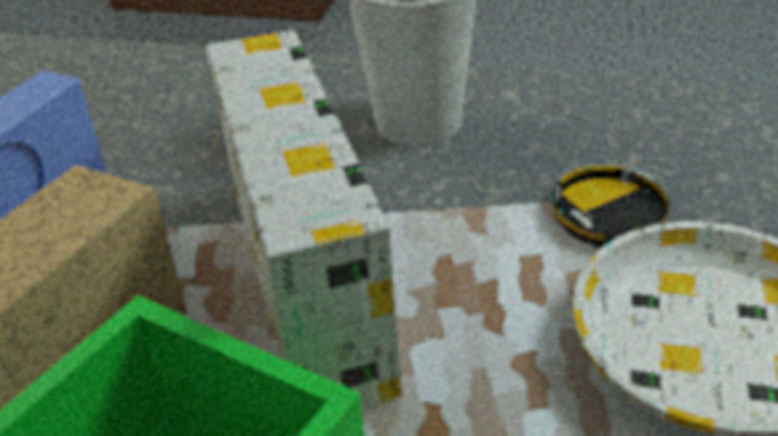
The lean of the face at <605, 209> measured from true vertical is 90°.
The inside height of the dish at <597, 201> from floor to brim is 0.3 inches.
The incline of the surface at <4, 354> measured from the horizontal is 90°.
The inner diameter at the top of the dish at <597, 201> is 2.6 inches.
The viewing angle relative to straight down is 52°.
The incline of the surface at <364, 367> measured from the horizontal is 90°.
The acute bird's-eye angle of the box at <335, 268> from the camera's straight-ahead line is 14°.
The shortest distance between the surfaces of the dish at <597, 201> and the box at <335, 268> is 4.7 inches.
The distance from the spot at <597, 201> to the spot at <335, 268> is 8.5 inches.
